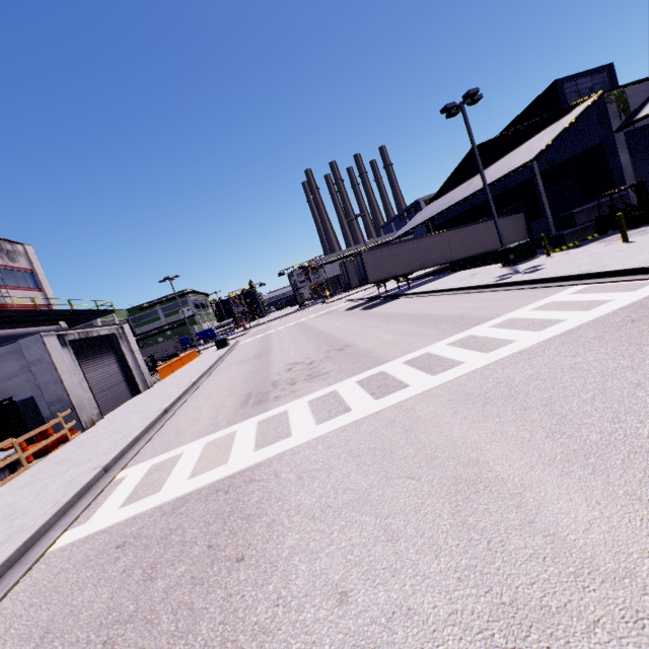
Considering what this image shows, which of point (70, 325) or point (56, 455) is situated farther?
point (70, 325)

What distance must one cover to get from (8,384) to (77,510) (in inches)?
468

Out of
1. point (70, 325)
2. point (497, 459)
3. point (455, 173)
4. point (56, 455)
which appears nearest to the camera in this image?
point (497, 459)

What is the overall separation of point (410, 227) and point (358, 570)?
3796 centimetres

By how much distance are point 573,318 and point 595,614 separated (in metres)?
7.14

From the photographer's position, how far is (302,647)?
2639mm

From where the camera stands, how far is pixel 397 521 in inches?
141

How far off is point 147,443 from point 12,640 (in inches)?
261

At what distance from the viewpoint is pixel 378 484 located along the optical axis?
430 cm

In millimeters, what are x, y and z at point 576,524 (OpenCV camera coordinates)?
(2193, 1743, 2824)

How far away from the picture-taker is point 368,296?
114ft

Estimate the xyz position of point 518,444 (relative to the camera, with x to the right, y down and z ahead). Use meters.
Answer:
(2.45, 1.51, 4.09)

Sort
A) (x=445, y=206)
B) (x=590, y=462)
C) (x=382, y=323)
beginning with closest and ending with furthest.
(x=590, y=462), (x=382, y=323), (x=445, y=206)

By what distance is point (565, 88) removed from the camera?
23.2 metres

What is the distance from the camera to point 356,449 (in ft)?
17.6

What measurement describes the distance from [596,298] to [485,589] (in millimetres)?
8792

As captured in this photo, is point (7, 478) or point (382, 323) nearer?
point (7, 478)

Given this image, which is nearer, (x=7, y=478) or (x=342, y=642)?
(x=342, y=642)

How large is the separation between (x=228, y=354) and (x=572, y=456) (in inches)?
1130

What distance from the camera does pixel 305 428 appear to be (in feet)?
22.9

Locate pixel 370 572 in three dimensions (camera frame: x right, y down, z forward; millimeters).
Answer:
(438, 2355, 3082)

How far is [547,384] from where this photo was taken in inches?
206

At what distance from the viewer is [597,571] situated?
2422 mm
